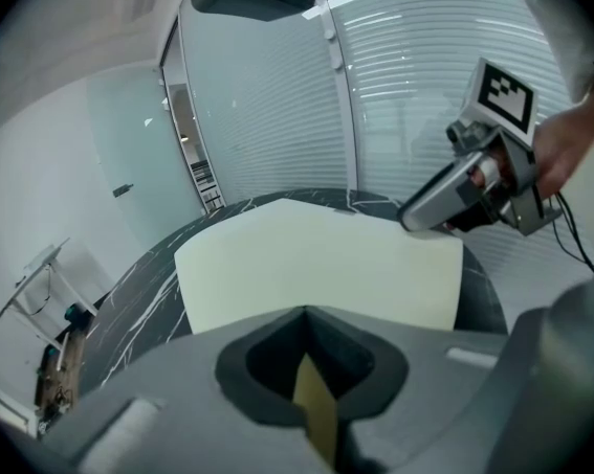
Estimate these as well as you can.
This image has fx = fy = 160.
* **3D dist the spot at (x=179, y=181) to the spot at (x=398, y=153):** 2127 mm.
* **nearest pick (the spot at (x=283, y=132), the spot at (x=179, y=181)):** The spot at (x=283, y=132).
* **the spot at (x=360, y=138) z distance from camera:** 400 mm.
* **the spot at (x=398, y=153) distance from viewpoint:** 360 mm.
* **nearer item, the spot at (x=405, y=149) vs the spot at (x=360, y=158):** The spot at (x=405, y=149).
